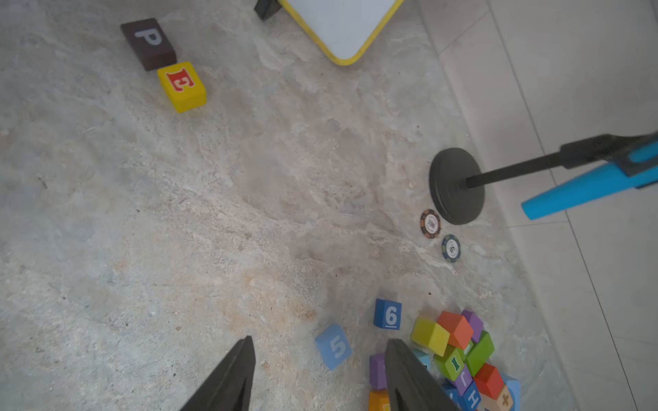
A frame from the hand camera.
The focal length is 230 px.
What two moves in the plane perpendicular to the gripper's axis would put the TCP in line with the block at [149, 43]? Left: 0.155 metres, up: 0.127 metres.
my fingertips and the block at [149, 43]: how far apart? Roughly 0.276 metres.
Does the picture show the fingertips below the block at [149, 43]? Yes.
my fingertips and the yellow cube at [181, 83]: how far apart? Roughly 0.239 metres.
